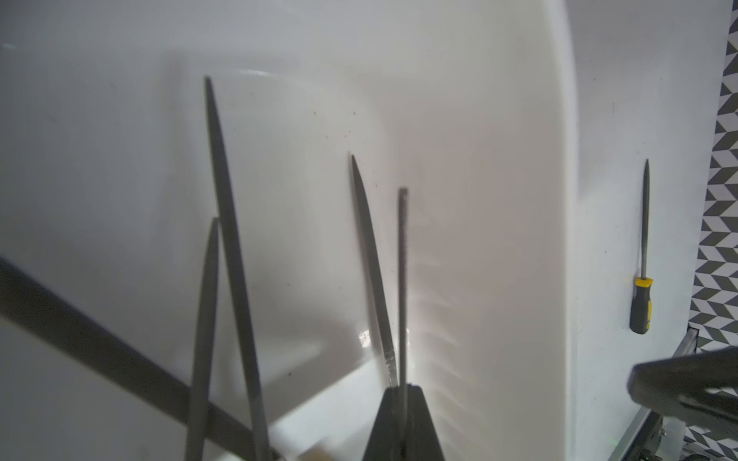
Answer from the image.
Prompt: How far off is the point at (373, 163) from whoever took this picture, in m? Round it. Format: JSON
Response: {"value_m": 0.10}

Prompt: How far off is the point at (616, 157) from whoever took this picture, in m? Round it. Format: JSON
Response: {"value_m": 0.23}

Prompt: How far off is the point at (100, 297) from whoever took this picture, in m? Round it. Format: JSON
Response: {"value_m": 0.07}

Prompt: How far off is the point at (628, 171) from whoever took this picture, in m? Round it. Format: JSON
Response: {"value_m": 0.25}

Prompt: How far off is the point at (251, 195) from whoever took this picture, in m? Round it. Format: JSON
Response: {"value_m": 0.09}

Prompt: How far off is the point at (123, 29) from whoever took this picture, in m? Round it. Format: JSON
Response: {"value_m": 0.06}

